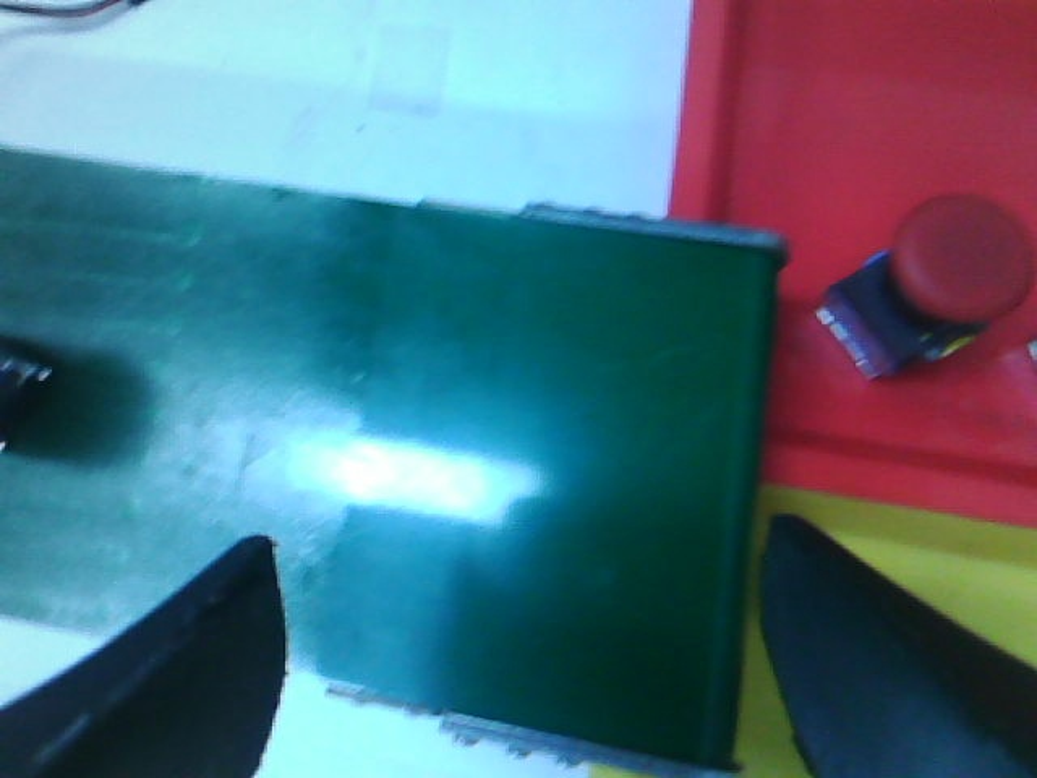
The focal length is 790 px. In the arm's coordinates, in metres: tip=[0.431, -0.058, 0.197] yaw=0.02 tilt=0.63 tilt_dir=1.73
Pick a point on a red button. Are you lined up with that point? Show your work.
Red button: pixel (940, 284)
Spot straight below the gripper: (566, 587)
Offset right in the image ≈ 0.106 m
Offset up in the image ≈ 0.076 m
Image right, in the arm's axes = (cos(yaw), sin(yaw)) = (cos(0.02), sin(0.02)) = (1.000, 0.020)
Image up, in the arm's axes = (-sin(yaw), cos(yaw)) = (-0.020, 1.000)
Move = offset right × image right + offset up × image up = 0.106 × (1.000, 0.020) + 0.076 × (-0.020, 1.000) = (0.104, 0.078) m
New position = tip + move = (0.431, -0.058) + (0.104, 0.078) = (0.535, 0.020) m
Distance to move = √(0.104² + 0.078²) = 0.130 m
Lined up (within 0.02 m)? 0.130 ≥ 0.02, so no
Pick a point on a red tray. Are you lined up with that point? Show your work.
Red tray: pixel (843, 146)
Spot straight below the gripper: (566, 587)
Offset right in the image ≈ 0.110 m
Offset up in the image ≈ 0.160 m
Image right, in the arm's axes = (cos(yaw), sin(yaw)) = (cos(0.02), sin(0.02)) = (1.000, 0.020)
Image up, in the arm's axes = (-sin(yaw), cos(yaw)) = (-0.020, 1.000)
Move = offset right × image right + offset up × image up = 0.110 × (1.000, 0.020) + 0.160 × (-0.020, 1.000) = (0.107, 0.162) m
New position = tip + move = (0.431, -0.058) + (0.107, 0.162) = (0.538, 0.104) m
Distance to move = √(0.107² + 0.162²) = 0.194 m
Lined up (within 0.02 m)? 0.194 ≥ 0.02, so no
